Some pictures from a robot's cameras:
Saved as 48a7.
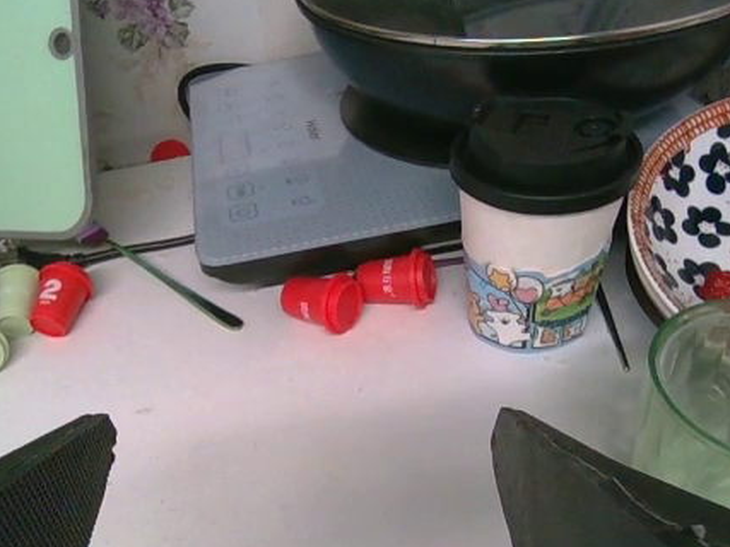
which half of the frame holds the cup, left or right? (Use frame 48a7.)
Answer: right
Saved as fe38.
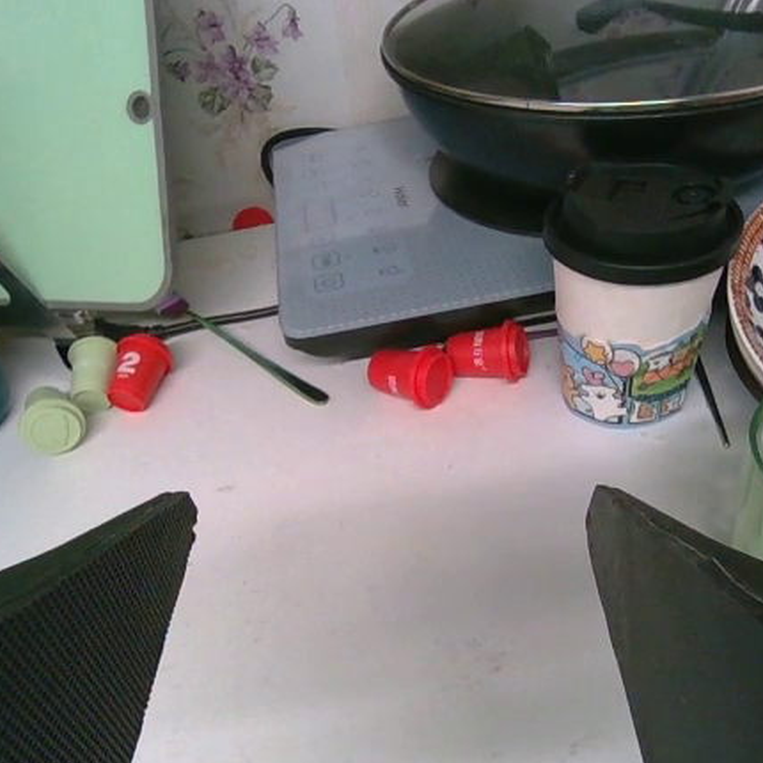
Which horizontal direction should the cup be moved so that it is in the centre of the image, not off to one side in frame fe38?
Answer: left
